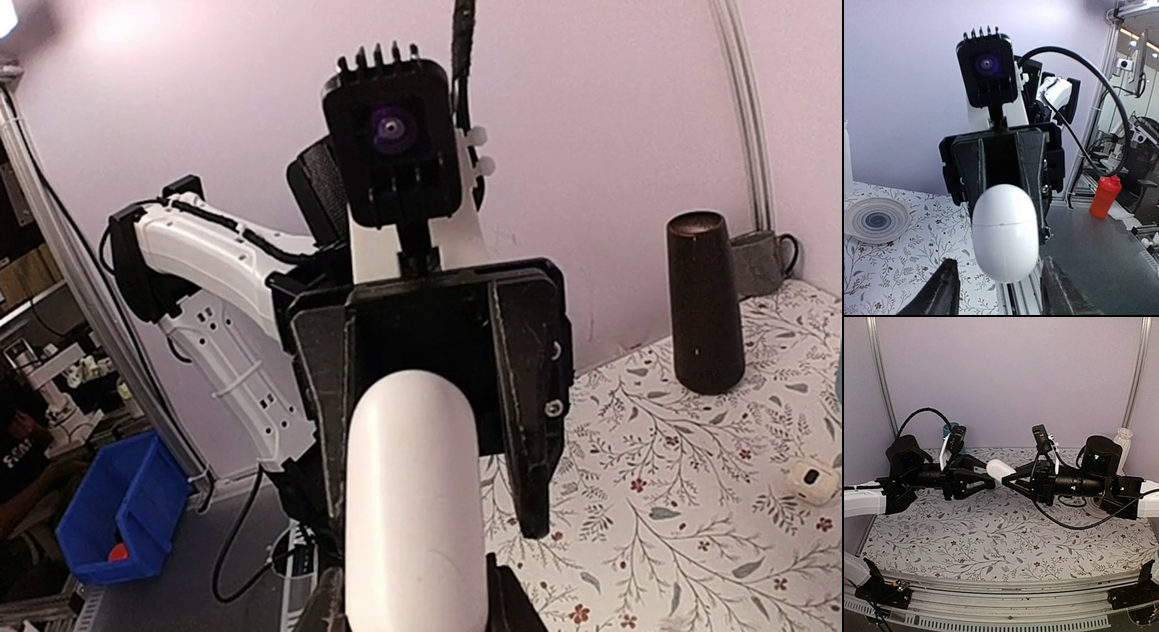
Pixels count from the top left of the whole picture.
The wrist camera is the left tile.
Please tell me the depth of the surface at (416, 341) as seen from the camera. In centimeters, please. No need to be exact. 17 cm
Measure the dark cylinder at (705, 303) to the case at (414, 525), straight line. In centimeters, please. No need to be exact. 55 cm
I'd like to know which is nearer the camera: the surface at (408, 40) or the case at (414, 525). The case at (414, 525)
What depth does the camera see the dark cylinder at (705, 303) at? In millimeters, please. 518 mm
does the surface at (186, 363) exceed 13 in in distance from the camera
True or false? True
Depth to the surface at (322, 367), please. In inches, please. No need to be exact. 6 in
